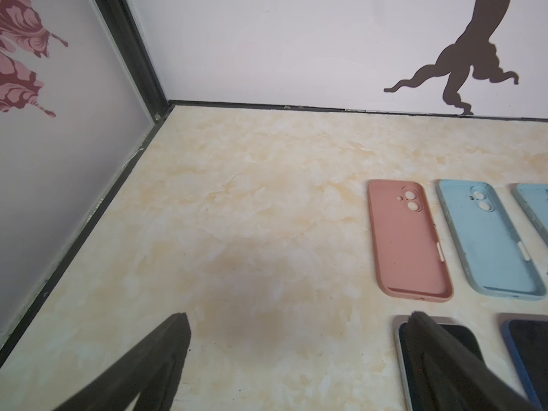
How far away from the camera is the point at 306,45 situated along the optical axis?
39.3cm

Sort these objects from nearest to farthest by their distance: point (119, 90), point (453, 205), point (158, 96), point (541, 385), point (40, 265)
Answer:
point (541, 385), point (453, 205), point (40, 265), point (119, 90), point (158, 96)

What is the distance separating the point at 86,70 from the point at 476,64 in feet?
2.14

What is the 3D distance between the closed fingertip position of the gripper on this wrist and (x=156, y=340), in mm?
49

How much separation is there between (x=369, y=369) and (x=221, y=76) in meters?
0.48

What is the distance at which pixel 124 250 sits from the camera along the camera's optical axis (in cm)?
28.3

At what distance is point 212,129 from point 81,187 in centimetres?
20.5

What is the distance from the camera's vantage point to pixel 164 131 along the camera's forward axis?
0.42 m

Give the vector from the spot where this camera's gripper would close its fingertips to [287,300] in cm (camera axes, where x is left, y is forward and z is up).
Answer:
(-0.7, 14.1, -4.3)

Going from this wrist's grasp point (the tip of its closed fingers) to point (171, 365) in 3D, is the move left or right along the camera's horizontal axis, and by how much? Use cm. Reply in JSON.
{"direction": "left", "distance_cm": 4.3}

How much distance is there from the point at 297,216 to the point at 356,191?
9.3 cm

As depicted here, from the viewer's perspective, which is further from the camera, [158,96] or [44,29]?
[158,96]

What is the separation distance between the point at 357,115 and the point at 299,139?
13.6cm

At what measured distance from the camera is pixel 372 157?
0.35 metres

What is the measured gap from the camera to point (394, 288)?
232mm

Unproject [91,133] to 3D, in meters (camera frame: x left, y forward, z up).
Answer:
(0.274, 0.374, 0.104)

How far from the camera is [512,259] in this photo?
0.786 ft

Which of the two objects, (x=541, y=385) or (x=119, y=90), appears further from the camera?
(x=119, y=90)

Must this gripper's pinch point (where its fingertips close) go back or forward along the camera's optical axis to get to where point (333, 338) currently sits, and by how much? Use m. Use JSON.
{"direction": "forward", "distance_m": 0.118}

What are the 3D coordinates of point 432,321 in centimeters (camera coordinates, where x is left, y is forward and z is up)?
(-6.0, 8.3, -4.1)

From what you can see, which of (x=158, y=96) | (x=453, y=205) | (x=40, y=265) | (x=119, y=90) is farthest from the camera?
(x=158, y=96)

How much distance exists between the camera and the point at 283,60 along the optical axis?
0.42 metres

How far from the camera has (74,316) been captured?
245mm

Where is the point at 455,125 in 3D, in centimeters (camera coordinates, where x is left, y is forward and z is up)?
(-33.9, 39.0, 13.9)

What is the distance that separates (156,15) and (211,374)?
0.49 meters

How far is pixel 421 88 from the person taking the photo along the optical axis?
41.8cm

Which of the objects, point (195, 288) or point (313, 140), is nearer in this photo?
point (195, 288)
